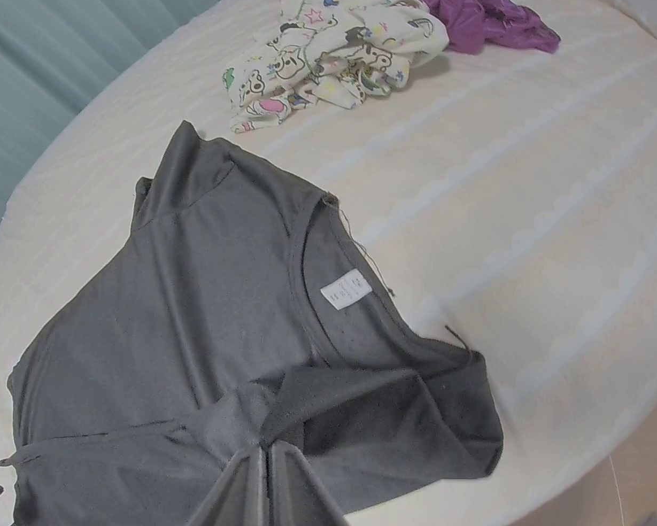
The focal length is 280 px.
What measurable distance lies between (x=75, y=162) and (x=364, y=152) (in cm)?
74.8

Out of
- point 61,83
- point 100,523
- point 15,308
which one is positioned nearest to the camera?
point 100,523

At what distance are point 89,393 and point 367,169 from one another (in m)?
0.381

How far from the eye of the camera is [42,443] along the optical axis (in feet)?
0.615

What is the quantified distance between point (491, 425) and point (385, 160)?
227mm

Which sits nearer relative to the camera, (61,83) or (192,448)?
(192,448)

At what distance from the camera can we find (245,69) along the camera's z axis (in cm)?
31.5

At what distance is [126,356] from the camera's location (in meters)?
0.224

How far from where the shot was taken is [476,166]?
23.8 centimetres

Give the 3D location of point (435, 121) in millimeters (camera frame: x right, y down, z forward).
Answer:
(112, -142, 269)

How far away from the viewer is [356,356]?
0.185 metres

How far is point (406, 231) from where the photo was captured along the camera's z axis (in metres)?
0.226

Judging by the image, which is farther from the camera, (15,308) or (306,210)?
(15,308)

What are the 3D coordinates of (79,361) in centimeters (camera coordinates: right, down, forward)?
(-29.8, 11.3, 23.5)

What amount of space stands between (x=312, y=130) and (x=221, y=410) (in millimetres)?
290

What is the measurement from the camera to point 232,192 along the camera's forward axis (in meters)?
0.284

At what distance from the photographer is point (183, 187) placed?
1.006 ft

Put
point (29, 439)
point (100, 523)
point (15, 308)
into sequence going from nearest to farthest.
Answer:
point (100, 523), point (29, 439), point (15, 308)

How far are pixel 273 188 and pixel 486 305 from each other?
0.195 metres

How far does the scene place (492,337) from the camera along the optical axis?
17.7cm

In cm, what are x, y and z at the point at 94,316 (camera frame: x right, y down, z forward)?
(-28.4, 5.8, 25.8)

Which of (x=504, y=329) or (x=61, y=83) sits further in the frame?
(x=61, y=83)

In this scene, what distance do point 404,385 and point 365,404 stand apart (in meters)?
0.028
